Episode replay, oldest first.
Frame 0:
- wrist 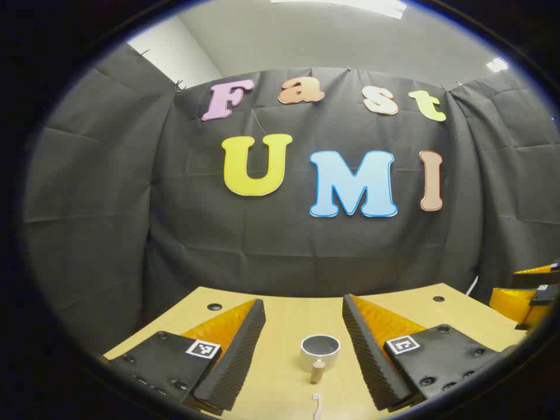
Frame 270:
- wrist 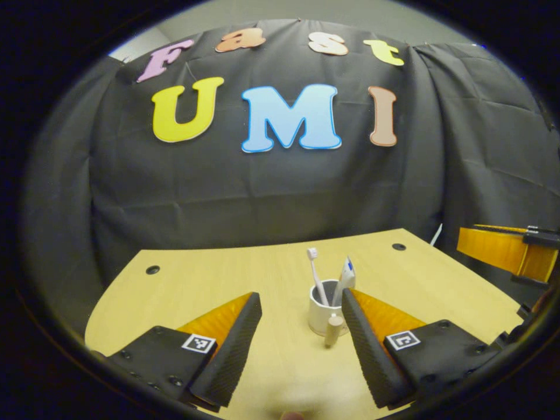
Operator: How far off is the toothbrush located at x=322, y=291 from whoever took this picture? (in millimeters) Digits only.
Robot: 294
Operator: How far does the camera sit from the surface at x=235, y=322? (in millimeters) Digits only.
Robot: 91
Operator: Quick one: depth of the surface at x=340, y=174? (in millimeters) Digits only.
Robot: 708
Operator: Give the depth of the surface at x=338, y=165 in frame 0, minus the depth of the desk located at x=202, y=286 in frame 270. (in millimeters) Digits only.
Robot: 95
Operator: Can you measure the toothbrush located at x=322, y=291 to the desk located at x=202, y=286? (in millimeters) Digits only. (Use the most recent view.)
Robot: 355
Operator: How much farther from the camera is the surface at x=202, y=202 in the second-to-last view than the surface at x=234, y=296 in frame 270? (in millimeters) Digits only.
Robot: 208
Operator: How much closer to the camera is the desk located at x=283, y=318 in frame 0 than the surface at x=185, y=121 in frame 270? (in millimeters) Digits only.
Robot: 190
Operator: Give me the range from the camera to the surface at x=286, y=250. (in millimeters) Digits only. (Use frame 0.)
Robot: 587
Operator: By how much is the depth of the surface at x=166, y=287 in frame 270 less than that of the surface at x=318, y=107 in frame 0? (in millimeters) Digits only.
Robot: 141
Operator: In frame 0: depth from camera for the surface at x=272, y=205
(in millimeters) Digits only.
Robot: 600
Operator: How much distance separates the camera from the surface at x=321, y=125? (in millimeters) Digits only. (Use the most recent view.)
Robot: 648
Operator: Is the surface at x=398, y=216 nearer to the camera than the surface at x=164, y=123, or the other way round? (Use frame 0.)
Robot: surface at x=398, y=216
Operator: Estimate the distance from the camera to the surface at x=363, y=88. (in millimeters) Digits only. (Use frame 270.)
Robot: 577
